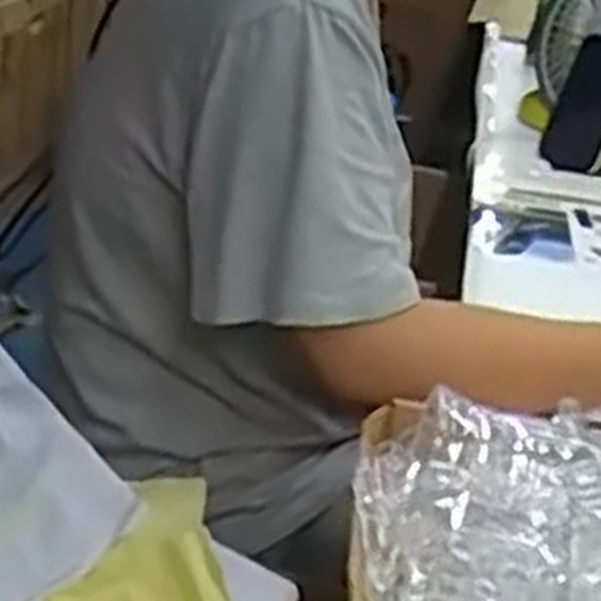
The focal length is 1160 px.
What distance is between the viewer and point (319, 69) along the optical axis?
2.636 feet

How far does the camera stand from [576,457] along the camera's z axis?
588 mm

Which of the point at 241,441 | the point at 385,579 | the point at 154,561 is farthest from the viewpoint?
the point at 241,441

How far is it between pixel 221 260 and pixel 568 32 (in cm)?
79.0

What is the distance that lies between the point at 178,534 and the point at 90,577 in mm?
70

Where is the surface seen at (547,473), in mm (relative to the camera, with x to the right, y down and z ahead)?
(118, 83, 587)

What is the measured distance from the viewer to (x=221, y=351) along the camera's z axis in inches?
38.97

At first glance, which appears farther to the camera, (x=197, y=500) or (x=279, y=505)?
(x=279, y=505)

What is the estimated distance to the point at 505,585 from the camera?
58.5cm

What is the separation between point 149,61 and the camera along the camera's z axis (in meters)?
0.87

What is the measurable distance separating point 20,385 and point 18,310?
1646 millimetres

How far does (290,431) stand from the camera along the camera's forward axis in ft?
3.29

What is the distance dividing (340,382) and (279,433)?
0.494 feet

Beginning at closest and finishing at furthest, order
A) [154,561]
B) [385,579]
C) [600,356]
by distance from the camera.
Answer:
[385,579]
[154,561]
[600,356]

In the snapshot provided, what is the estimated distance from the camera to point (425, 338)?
33.87 inches

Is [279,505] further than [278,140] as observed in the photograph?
Yes

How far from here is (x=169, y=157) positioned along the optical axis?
0.88 metres

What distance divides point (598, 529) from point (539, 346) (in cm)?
30.8

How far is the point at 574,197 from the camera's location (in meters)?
1.29

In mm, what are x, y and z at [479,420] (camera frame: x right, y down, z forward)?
(87, 59, 592)

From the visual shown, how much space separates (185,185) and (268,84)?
115mm

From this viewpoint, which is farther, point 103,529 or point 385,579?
point 103,529

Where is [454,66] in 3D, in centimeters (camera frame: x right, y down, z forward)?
(34.2, -52.4, 263.1)
